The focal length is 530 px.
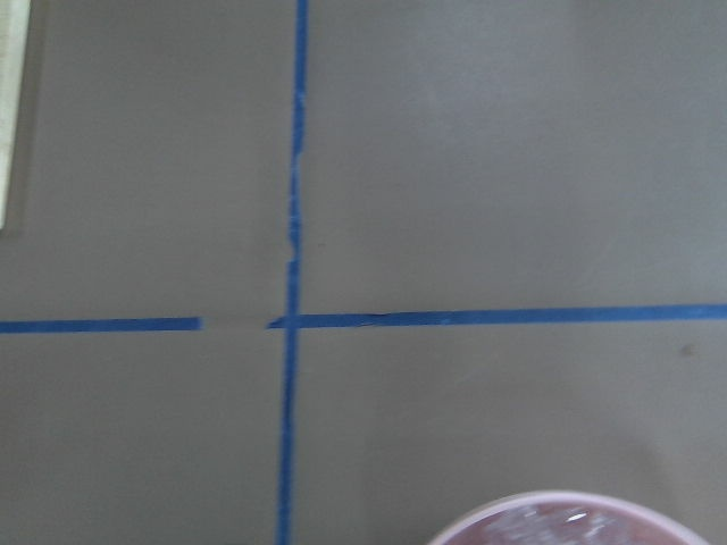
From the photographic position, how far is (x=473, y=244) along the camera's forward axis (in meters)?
0.383

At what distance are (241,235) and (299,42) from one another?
16.6cm

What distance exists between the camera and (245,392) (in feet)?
1.284

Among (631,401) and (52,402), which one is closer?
(631,401)

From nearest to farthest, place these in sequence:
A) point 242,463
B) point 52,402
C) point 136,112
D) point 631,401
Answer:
point 631,401, point 242,463, point 52,402, point 136,112

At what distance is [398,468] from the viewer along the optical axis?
1.205ft

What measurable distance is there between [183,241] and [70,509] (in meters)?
0.221

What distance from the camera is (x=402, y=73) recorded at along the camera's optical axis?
0.411 metres

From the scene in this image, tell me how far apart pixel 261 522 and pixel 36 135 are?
0.374 meters

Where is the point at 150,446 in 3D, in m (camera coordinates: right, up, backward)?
(-0.162, -0.133, -0.397)

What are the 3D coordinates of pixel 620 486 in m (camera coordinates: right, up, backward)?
(0.168, -0.142, -0.345)

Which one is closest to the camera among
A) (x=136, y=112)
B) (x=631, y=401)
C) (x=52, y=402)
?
(x=631, y=401)

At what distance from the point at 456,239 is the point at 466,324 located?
6.3cm

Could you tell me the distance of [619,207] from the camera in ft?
1.219

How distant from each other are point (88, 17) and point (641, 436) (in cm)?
55.8

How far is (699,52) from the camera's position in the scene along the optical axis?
1.245 ft

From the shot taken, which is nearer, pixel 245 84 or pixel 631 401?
pixel 631 401

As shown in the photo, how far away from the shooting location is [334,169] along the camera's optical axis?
407 millimetres

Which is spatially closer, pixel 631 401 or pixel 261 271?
pixel 631 401

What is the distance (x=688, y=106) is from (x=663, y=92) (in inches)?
0.77

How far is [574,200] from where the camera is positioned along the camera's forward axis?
0.377m

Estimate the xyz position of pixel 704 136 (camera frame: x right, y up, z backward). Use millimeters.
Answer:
(240, 95, -370)

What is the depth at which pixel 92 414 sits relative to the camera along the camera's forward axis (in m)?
0.408
